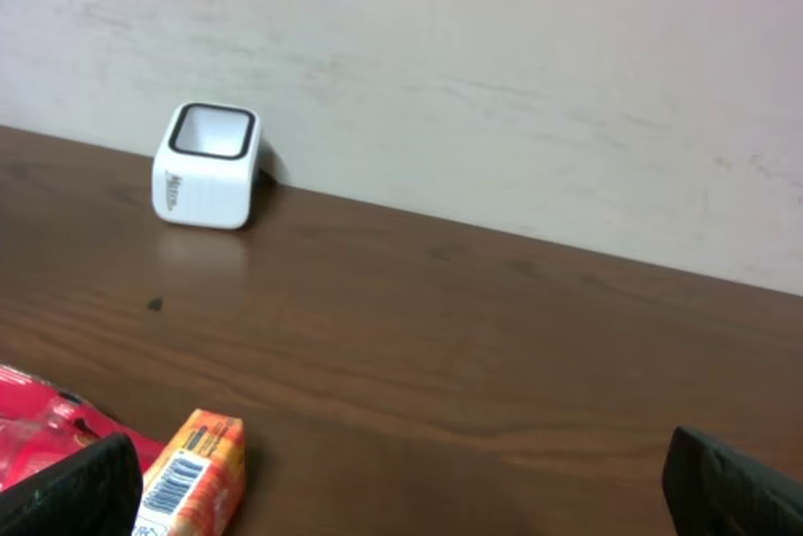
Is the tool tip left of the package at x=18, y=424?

No

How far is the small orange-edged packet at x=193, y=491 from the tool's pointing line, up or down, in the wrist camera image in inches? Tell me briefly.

The small orange-edged packet at x=193, y=491 is 3.5 inches down.

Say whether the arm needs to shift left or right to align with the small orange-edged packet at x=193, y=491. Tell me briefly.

That's left.

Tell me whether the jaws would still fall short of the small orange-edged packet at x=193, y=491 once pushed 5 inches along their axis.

No

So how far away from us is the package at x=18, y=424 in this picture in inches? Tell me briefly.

Depth: 9.2 inches.

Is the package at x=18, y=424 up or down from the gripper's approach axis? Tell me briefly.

It's down in the gripper's frame.

